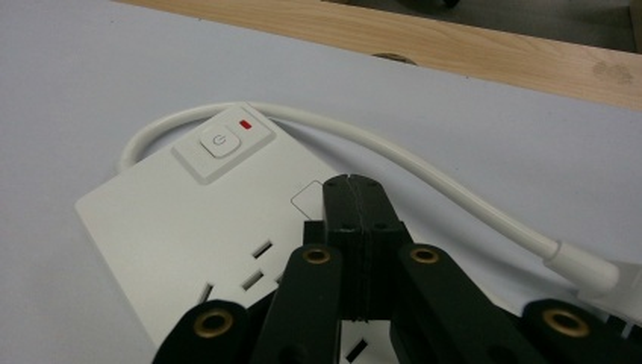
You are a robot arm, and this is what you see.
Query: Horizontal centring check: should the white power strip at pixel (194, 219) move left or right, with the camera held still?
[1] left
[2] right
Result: 2
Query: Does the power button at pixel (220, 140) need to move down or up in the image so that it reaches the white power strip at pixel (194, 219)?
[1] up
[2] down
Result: 2
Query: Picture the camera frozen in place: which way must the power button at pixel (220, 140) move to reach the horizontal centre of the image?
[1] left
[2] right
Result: 2
